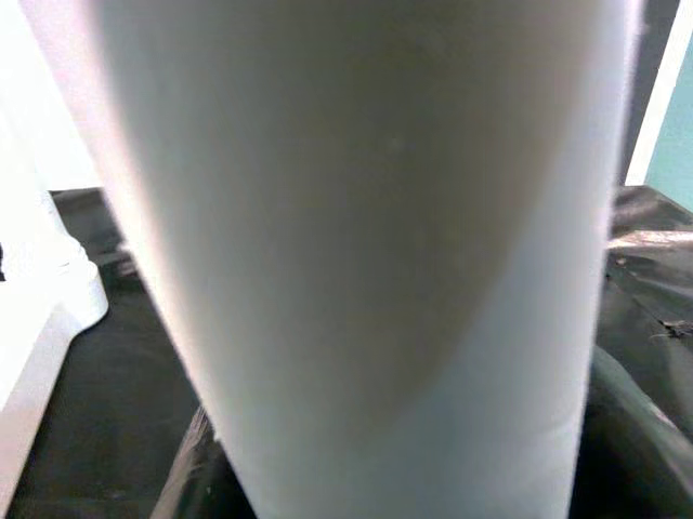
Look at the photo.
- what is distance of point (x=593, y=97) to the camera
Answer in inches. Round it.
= 2
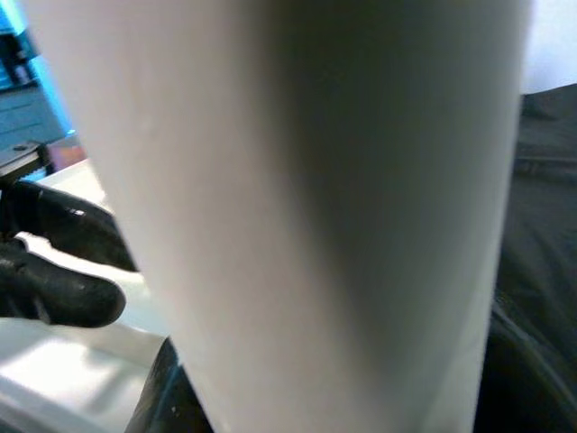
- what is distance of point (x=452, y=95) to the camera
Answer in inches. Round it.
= 2
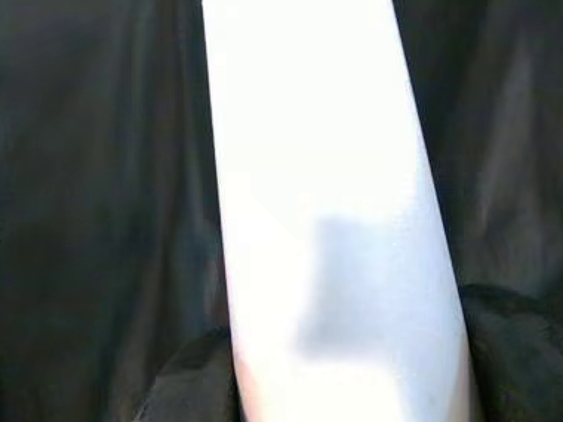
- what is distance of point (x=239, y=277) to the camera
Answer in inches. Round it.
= 3
